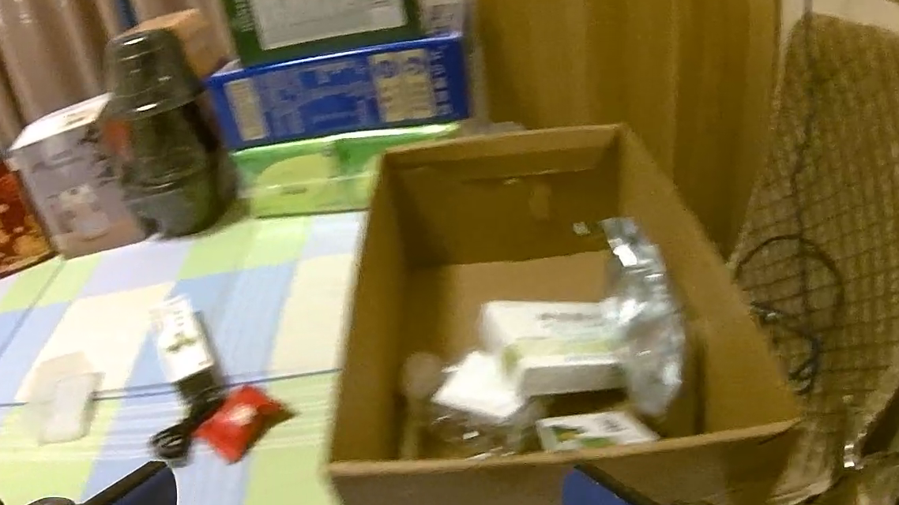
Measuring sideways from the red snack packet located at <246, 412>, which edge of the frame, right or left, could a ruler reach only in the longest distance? Right
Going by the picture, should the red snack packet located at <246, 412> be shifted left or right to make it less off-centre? Right
